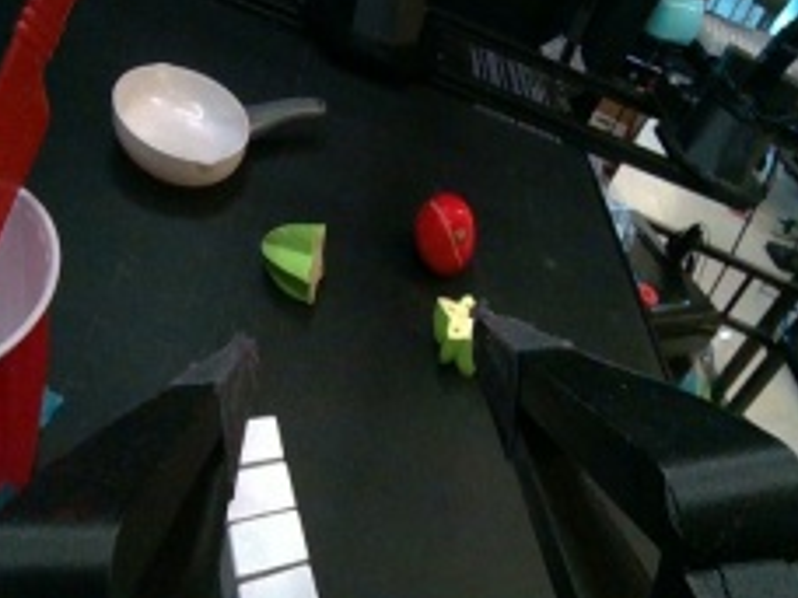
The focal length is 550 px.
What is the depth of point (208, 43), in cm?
64.3
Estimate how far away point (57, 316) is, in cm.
36.8
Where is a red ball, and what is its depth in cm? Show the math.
Location: (446, 225)
Edges: (414, 234), (474, 234)
Apparent span = 474 - 414 = 60 px
Real span: about 5.3 cm
Depth = focal length * real span / apparent span = 550 * 5.3 / 60 = 48.6 cm
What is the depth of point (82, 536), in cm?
7.1
